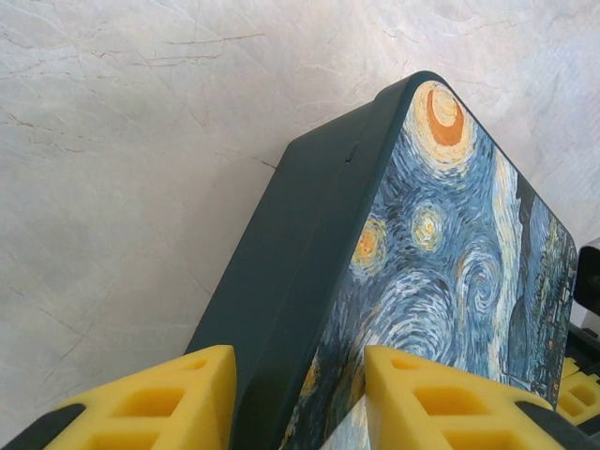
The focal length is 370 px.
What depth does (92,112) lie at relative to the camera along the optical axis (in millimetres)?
129

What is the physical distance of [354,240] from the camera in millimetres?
89

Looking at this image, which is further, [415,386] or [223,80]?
[223,80]

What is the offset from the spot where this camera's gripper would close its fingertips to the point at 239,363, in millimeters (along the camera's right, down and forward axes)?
(-16, 2, 7)

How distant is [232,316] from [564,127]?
39.7cm

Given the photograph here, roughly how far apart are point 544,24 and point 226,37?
344mm

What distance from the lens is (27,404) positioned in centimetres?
11.4

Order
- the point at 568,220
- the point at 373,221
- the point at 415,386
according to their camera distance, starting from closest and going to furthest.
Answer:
the point at 415,386
the point at 373,221
the point at 568,220

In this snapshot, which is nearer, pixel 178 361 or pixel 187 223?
pixel 178 361

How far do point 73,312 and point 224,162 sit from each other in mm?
79

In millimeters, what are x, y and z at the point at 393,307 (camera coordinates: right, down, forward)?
(26, 21, 97)

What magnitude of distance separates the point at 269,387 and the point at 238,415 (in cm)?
1.2

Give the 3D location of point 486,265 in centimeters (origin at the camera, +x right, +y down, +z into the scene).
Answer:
(6.5, 1.3, 12.5)

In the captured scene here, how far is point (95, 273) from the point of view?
127mm

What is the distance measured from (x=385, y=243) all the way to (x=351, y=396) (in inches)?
1.51

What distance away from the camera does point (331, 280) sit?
0.086 metres

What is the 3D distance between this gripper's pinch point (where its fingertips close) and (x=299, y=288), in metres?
0.019

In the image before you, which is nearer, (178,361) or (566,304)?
(178,361)

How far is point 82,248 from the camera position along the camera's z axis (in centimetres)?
12.5

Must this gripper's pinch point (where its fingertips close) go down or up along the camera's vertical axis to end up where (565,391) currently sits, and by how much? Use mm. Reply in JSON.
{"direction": "down", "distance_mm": 49}

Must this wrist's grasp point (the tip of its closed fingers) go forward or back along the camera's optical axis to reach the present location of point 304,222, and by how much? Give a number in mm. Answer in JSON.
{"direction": "forward", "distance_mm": 19}

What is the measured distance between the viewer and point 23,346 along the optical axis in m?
0.115

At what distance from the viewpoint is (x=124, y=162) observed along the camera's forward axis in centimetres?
13.4

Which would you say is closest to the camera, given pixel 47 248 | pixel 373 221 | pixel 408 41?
pixel 373 221

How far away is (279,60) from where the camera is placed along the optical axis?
17.5 centimetres

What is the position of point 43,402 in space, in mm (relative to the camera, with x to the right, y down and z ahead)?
(-80, 56, 116)
